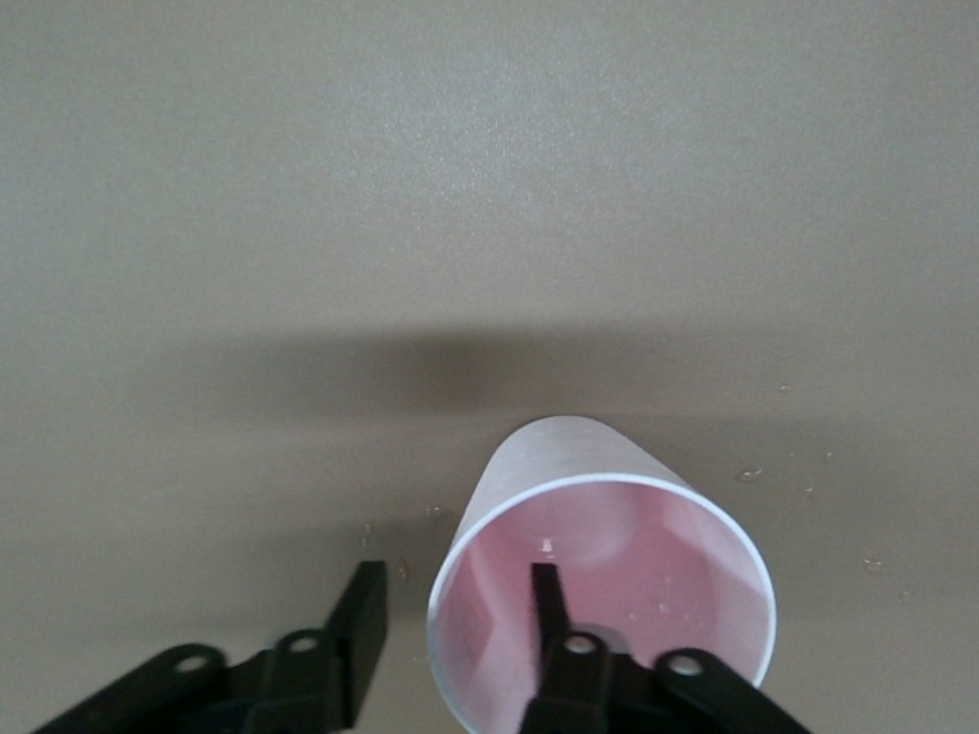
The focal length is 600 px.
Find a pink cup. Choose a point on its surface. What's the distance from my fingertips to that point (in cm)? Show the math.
Where the fingertips would meet: at (457, 597), depth ≈ 16.4 cm
Pink cup: at (664, 574), depth ≈ 18.6 cm
Forward = object depth - fingertip depth = 18.6 - 16.4 = 2.2 cm
Right of the fingertips ≈ 6.4 cm
Down from the fingertips ≈ 0.1 cm
Total distance = sqrt(forward^2 + right^2 + down^2) = sqrt(2.2^2 + 6.4^2 + 0.1^2) = 6.8 cm
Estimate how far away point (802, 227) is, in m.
0.192
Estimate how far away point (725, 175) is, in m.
0.189
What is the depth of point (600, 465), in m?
0.147
